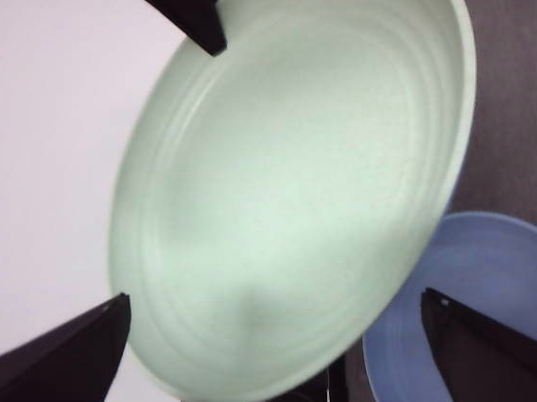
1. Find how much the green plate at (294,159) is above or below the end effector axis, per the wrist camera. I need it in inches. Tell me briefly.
I'd say 1.0 inches up.
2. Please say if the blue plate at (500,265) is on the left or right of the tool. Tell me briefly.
Right!
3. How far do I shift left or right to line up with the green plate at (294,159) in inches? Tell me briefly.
It's 0.3 inches right.
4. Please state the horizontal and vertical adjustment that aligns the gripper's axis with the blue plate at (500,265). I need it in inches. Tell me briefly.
Move the gripper 6.5 inches right and 2.9 inches down.
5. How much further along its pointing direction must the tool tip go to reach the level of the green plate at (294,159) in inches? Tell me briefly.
3.5 inches from the fingertips.
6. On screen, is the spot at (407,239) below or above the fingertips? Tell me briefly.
In the picture, the spot at (407,239) is above the fingertips.
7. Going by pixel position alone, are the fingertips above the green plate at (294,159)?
No.
